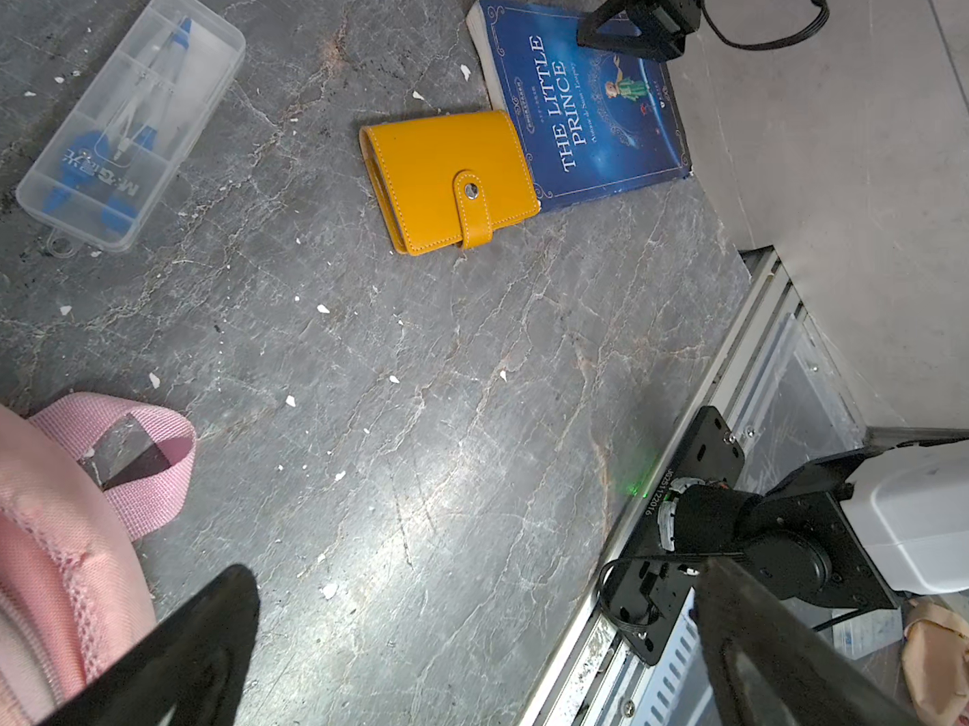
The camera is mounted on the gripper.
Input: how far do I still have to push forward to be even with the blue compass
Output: 170mm more.
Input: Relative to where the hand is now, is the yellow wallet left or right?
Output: The answer is left.
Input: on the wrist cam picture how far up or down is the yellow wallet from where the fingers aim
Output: I'd say 39mm up.
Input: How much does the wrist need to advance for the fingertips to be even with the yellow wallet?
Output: That'd be 242mm.
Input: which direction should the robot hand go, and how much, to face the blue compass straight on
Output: About 158mm to the left and 76mm up.
